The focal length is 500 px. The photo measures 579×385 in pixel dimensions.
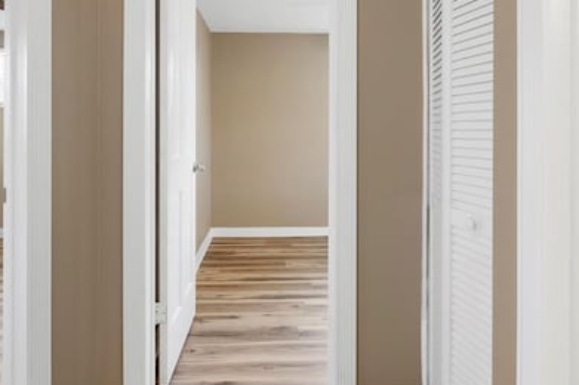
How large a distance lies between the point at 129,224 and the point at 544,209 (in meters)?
1.51

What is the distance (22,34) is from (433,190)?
1.63 meters

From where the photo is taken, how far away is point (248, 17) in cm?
476

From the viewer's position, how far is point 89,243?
201 cm

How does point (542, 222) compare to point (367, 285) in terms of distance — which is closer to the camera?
point (542, 222)

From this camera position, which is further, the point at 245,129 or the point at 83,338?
the point at 245,129

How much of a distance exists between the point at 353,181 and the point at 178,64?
3.57 ft

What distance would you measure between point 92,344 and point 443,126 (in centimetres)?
161

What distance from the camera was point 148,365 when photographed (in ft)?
6.97

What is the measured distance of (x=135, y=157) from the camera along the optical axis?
6.59 feet

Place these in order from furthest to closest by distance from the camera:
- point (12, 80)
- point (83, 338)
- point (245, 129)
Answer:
point (245, 129) → point (83, 338) → point (12, 80)

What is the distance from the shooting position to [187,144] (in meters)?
2.79

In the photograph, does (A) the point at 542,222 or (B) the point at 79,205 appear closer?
(A) the point at 542,222

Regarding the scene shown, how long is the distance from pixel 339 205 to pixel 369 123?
14.2 inches

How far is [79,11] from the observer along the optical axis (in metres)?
1.88

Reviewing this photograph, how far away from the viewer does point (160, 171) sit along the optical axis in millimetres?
2215

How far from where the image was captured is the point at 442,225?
74.5 inches

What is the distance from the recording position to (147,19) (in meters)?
1.97

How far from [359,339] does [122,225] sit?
1.08 m

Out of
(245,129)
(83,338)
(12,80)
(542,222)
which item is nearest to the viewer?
(542,222)

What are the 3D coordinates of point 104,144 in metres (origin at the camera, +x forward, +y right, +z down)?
(2.01, -0.75, -0.20)

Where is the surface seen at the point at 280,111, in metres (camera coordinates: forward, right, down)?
(5.66, -0.10, -0.93)

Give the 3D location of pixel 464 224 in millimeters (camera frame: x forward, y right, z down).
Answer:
(1633, 556, 97)
